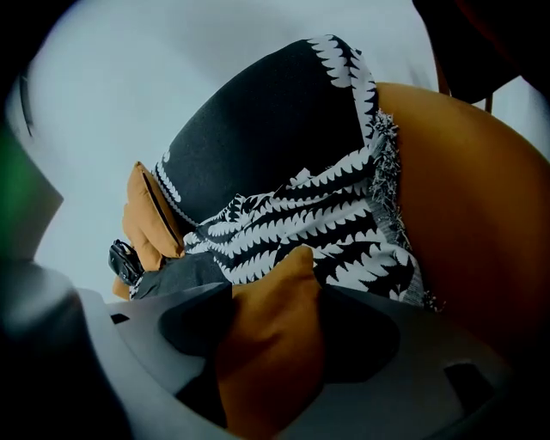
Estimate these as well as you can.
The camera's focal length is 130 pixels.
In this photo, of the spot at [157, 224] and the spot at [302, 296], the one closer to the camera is the spot at [302, 296].
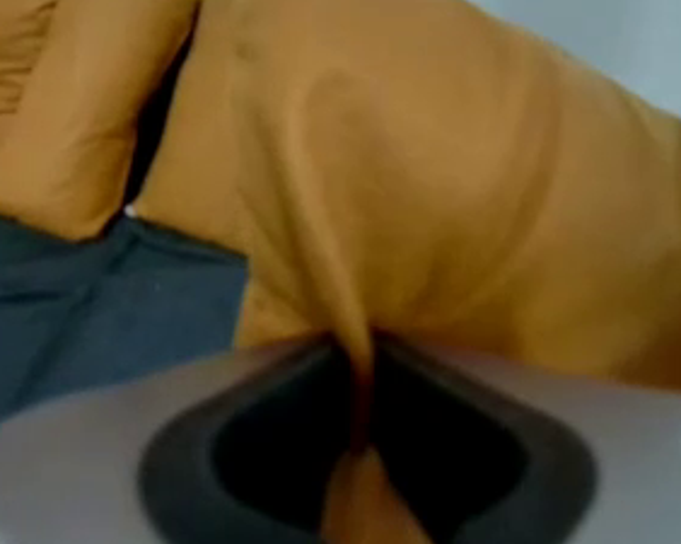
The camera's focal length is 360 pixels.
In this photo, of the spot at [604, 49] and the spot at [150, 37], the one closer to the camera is the spot at [150, 37].
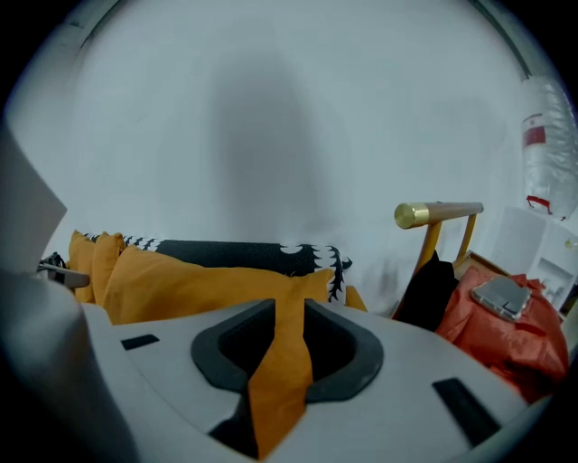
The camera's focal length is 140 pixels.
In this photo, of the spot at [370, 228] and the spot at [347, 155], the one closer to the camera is the spot at [347, 155].
